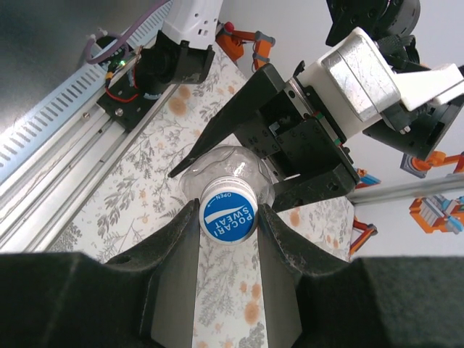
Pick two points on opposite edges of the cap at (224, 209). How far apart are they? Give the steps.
Physical size: about 2.8 cm
Endpoints: (200, 209), (257, 211)
Size in pixels = sqrt((257 - 200)^2 + (211 - 209)^2) = 57 px
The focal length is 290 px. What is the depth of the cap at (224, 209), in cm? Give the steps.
Distance from the camera = focal length * physical size / size in pixels = 290 * 2.8 / 57 = 14.2 cm
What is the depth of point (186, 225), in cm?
11.2
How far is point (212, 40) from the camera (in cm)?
42.6
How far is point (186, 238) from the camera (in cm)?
10.0
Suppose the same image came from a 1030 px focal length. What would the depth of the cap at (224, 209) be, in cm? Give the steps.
Distance from the camera = focal length * physical size / size in pixels = 1030 * 2.8 / 57 = 50.6 cm
